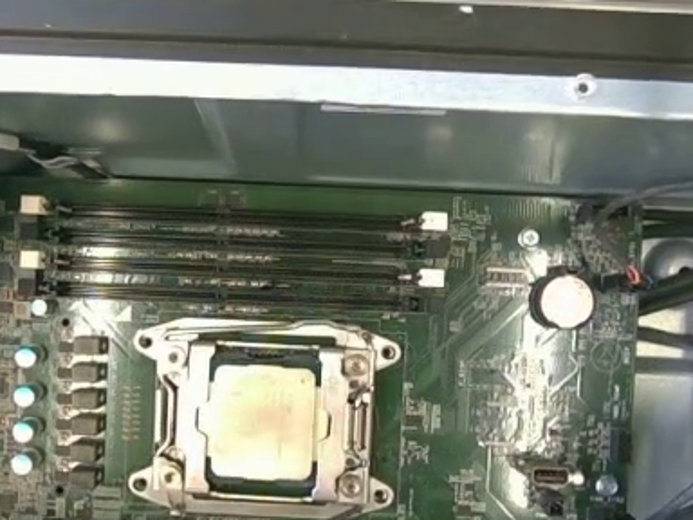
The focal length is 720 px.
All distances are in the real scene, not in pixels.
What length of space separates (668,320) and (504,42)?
21.1 cm

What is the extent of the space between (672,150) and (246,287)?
149 millimetres

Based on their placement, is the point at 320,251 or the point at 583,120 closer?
the point at 583,120

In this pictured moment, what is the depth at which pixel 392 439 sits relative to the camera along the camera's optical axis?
0.28 m

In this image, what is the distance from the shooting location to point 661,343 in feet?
1.00

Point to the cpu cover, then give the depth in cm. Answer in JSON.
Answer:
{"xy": [363, 352], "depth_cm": 27.3}

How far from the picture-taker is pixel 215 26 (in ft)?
0.42

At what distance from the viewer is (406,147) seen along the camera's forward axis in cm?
21.8

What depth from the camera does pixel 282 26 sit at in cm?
13.0

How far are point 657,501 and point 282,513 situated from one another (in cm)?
15.4

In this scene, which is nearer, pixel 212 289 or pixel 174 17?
pixel 174 17

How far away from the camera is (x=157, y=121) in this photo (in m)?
0.20

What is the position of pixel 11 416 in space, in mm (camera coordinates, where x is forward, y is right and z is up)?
(264, -131, -61)

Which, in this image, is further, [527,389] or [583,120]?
[527,389]

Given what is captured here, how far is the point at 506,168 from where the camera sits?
245mm

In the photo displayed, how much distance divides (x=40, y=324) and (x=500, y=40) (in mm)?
208

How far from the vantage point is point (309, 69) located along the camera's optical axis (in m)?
0.13

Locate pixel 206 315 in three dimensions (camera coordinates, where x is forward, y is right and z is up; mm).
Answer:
(272, -54, -21)
